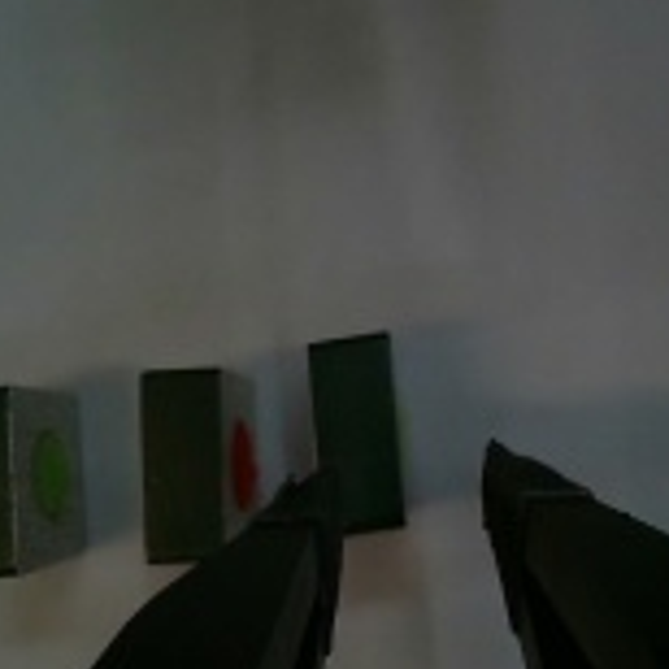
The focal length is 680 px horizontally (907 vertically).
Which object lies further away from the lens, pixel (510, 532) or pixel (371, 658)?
Pixel (371, 658), by depth.

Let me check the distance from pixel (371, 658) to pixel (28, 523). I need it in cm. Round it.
That's roughly 10 cm.

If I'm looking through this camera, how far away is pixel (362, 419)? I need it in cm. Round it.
I'd estimate 17 cm.

